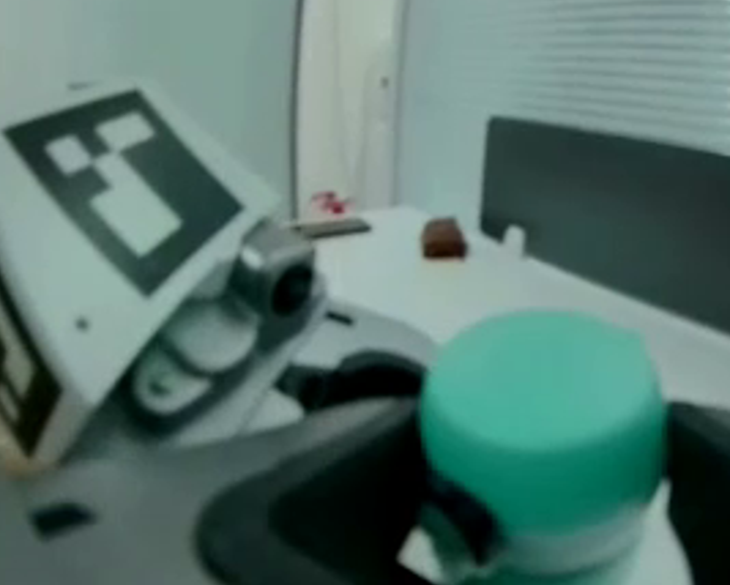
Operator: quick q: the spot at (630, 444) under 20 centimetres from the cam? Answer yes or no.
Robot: yes
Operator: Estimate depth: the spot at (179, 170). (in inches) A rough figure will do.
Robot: Depth: 5 inches.
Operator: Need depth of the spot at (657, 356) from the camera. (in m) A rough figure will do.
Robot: It's roughly 0.41 metres from the lens.
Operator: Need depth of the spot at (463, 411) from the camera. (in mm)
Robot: 83 millimetres from the camera.
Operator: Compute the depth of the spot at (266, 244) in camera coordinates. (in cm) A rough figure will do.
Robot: That's 13 centimetres.
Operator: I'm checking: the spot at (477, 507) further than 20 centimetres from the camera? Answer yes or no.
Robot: no
